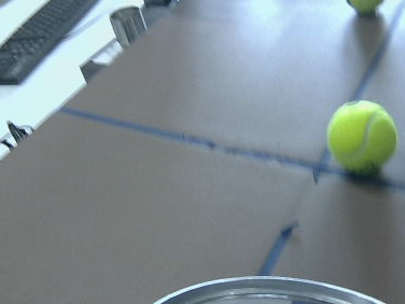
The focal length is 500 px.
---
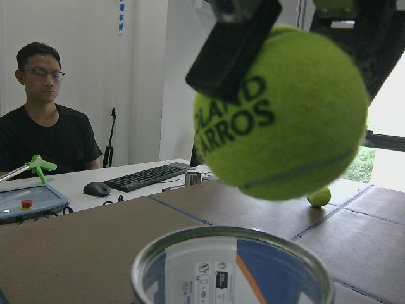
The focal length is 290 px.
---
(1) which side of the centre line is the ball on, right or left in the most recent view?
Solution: right
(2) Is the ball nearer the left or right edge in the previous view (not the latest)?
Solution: right
